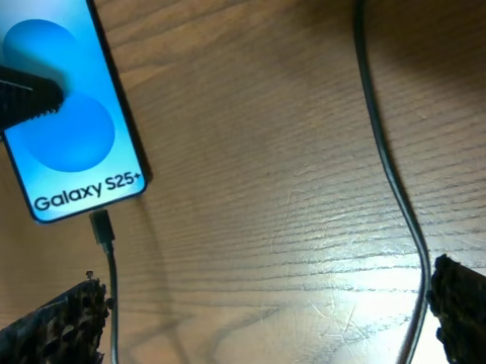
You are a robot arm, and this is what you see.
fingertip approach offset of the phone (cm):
14.8
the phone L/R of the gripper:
left
